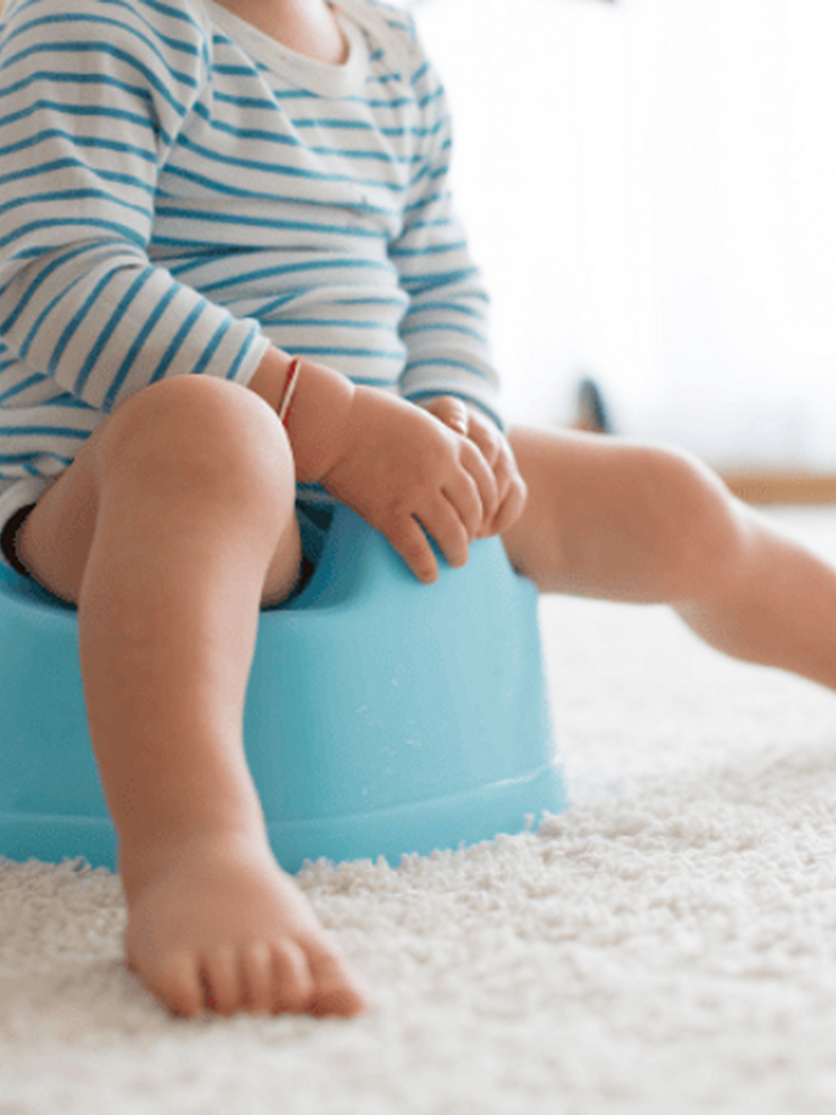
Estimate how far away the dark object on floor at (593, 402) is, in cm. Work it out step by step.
Edge pixels: (592, 378), (592, 433)
Physical size ≈ 11.0 cm
Apparent size = 433 − 378 = 55 px
Focal length ≈ 1290 px
Distance from the camera = focal length × physical size / apparent size = 1290 × 11.0 / 55 = 258.0 cm
